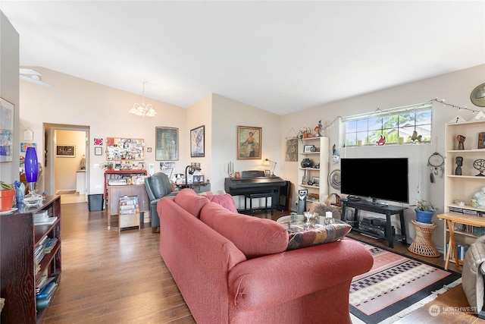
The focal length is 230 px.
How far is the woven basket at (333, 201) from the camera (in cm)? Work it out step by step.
Opposite edges: (325, 203), (341, 203)
Actual span ≈ 31.0 cm
Span in pixels = 341 − 325 = 16 px
Depth = focal length × actual span ÷ span in pixels = 230 × 31.0 ÷ 16 = 445.6 cm
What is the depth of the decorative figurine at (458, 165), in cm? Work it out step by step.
Opposite edges: (459, 156), (458, 175)
Actual span ≈ 24.7 cm
Span in pixels = √((459 − 458)² + (175 − 156)²) = 19 px
Depth = focal length × actual span ÷ span in pixels = 230 × 24.7 ÷ 19 = 299.0 cm
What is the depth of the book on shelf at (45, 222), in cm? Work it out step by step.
Opposite edges: (34, 224), (57, 219)
Actual span ≈ 21.5 cm
Span in pixels = √((57 − 34)² + (224 − 219)²) = 24 px
Depth = focal length × actual span ÷ span in pixels = 230 × 21.5 ÷ 24 = 206.0 cm
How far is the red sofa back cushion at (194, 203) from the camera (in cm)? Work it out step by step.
Opposite edges: (177, 192), (202, 208)
Actual span ≈ 27.6 cm
Span in pixels = √((202 − 177)² + (208 − 192)²) = 30 px
Depth = focal length × actual span ÷ span in pixels = 230 × 27.6 ÷ 30 = 211.6 cm
